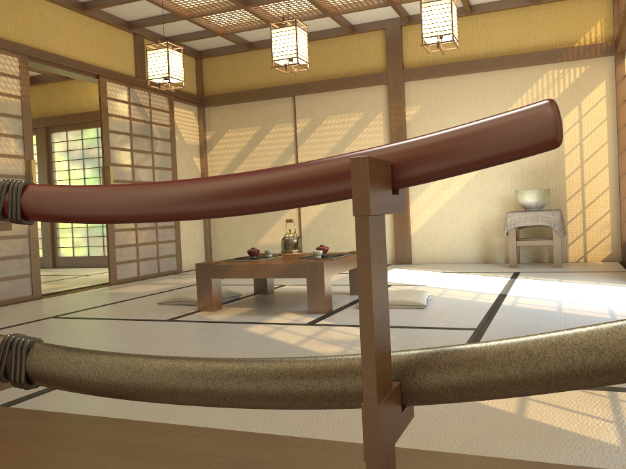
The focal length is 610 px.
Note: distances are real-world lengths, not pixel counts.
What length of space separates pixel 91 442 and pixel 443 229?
20.2 feet

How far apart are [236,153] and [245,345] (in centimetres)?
545

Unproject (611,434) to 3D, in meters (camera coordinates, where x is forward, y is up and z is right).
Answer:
(1.74, -0.57, 0.86)

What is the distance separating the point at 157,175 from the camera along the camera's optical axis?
7369mm

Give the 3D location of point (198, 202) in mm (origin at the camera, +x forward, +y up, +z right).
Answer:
(834, 44, -157)

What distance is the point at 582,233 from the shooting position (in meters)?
6.68

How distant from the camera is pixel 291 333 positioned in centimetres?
344

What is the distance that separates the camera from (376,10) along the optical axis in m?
6.99

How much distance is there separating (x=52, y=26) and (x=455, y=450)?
592 centimetres

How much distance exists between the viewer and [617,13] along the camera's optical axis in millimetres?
6366

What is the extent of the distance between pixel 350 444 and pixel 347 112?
6.56 metres

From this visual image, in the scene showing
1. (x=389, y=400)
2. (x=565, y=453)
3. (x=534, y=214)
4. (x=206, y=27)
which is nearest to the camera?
(x=389, y=400)

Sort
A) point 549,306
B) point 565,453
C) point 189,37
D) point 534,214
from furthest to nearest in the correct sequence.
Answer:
point 189,37
point 534,214
point 549,306
point 565,453

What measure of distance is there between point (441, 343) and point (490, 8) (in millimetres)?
5142

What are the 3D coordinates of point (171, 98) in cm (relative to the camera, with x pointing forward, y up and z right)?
(765, 172, -179)

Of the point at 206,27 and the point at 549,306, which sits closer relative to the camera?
the point at 549,306

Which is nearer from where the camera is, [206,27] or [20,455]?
[20,455]

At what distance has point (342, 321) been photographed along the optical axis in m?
3.75

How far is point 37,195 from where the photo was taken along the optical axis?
37.3 inches

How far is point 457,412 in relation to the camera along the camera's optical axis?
199 centimetres

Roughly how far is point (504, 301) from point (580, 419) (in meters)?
2.39

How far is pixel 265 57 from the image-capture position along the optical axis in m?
8.04
